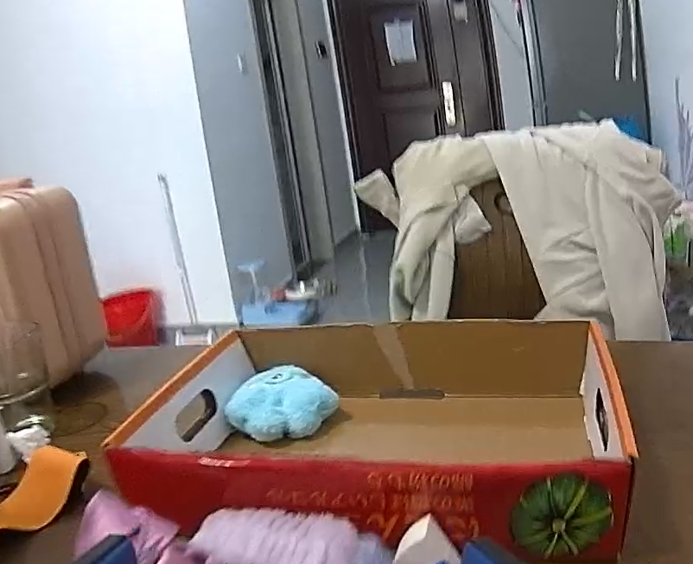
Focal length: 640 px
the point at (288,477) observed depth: 0.4 m.
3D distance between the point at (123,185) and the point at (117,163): 0.1 m.
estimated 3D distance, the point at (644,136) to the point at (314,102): 2.3 m.
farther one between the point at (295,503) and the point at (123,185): The point at (123,185).
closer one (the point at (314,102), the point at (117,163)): The point at (117,163).
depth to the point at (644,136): 2.7 m.
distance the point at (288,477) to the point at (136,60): 2.8 m.
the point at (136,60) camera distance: 2.8 m.
